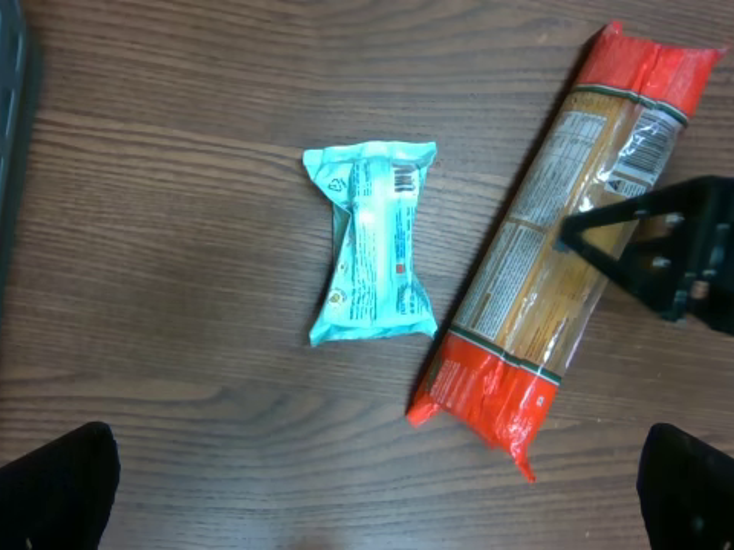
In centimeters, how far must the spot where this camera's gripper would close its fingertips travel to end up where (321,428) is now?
25.1

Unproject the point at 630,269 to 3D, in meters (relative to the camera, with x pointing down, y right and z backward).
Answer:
(-0.003, 0.129, -0.241)

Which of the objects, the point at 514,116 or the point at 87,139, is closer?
the point at 87,139

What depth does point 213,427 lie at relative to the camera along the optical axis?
0.327 m

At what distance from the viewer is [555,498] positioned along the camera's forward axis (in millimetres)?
354

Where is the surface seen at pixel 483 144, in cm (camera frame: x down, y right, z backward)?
(-9.1, 8.1, -34.4)

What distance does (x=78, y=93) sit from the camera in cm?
31.5

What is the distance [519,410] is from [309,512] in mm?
158

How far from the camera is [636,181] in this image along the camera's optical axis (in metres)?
0.300

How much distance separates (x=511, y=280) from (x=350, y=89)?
16.4 centimetres

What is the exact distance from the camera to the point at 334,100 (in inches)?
13.07

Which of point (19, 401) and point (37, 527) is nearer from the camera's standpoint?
point (37, 527)

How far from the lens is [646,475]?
0.294ft

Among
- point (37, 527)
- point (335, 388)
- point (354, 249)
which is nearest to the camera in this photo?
point (37, 527)

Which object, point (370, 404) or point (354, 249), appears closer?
point (354, 249)

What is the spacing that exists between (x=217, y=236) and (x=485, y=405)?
7.86 inches

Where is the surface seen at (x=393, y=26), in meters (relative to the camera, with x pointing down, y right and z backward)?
(-0.168, 0.018, -0.336)

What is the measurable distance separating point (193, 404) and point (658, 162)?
1.086 feet

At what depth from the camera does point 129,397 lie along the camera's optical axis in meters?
0.321

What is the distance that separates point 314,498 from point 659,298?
0.808 feet

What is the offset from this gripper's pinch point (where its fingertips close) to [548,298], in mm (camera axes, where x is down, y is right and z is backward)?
(-20, 110, -204)

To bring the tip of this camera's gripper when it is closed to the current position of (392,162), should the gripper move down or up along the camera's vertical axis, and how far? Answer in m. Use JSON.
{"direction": "up", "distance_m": 0.104}

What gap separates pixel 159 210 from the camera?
32.1 cm

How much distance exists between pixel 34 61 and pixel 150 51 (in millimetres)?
69

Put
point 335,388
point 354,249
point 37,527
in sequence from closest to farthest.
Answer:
1. point 37,527
2. point 354,249
3. point 335,388

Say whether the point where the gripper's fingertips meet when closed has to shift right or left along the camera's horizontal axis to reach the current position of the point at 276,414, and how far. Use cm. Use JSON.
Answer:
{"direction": "left", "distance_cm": 6.0}

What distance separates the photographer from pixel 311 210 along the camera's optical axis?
33.1 centimetres
